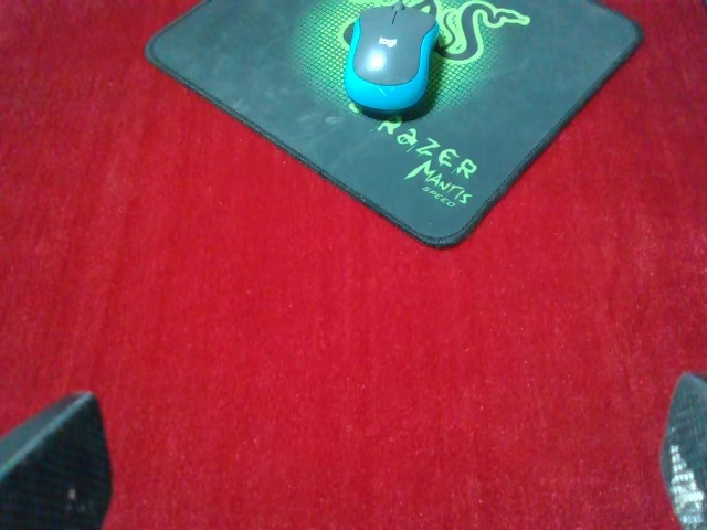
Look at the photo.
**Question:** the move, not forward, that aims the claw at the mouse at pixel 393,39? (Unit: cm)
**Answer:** Right 2.0 cm and up 4.2 cm

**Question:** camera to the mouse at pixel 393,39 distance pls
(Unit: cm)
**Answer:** About 42.9 cm

